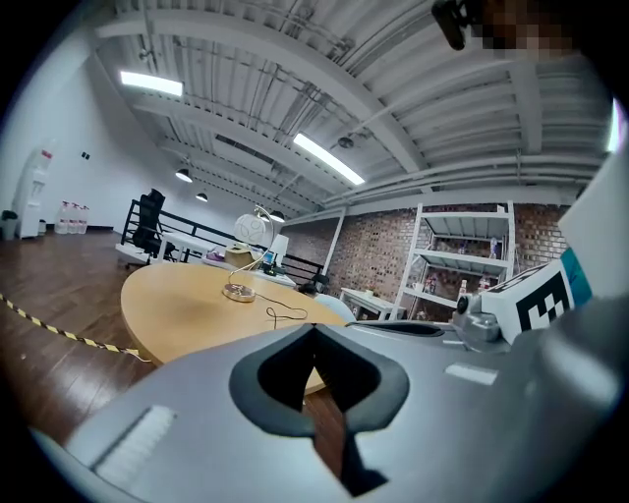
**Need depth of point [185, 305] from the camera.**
1.2 feet

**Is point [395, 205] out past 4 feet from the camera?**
yes

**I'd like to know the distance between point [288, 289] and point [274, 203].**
15.2 feet

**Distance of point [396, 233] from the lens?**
7.6 feet

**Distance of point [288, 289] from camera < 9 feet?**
yes

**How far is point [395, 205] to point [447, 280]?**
5.2 feet

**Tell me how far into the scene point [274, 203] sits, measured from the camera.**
16.7 feet

